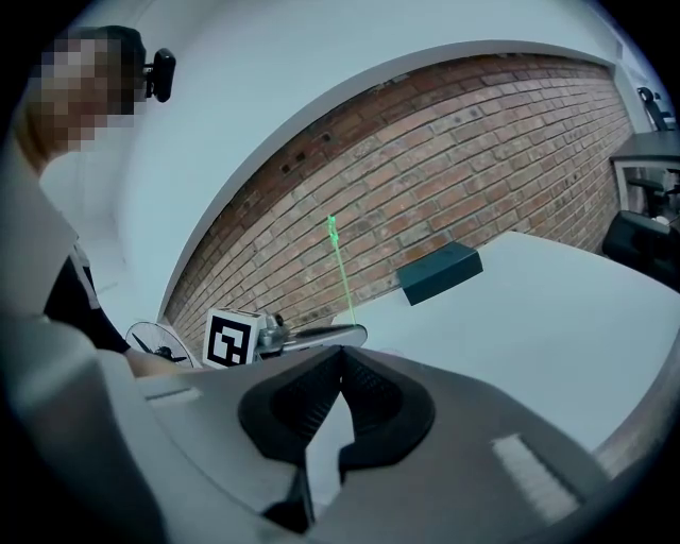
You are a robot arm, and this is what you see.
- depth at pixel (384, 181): 49.8 cm
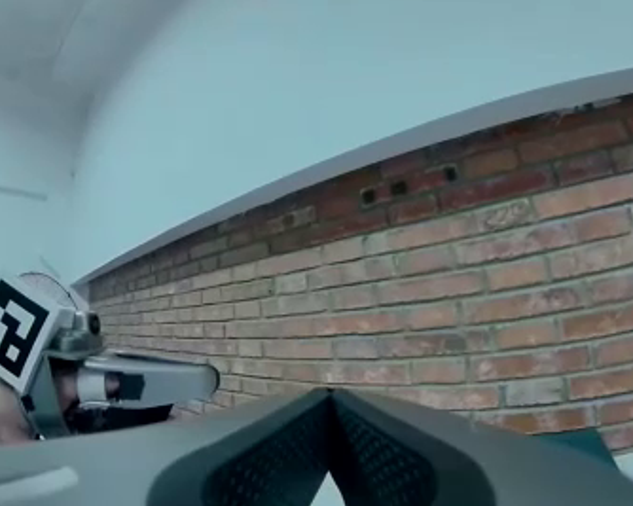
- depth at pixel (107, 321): 162.3 cm
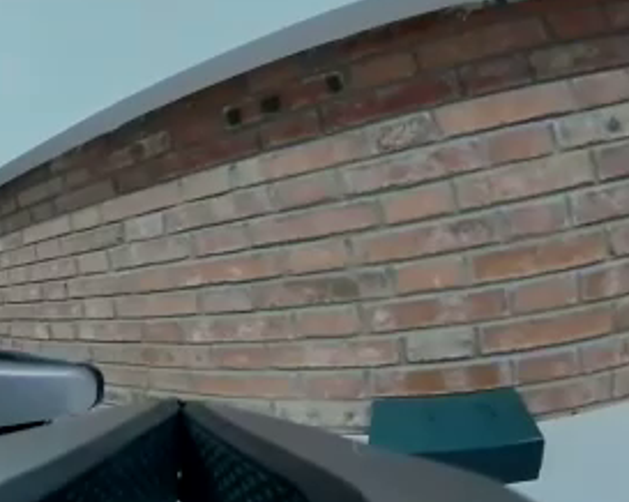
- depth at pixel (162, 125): 66.1 cm
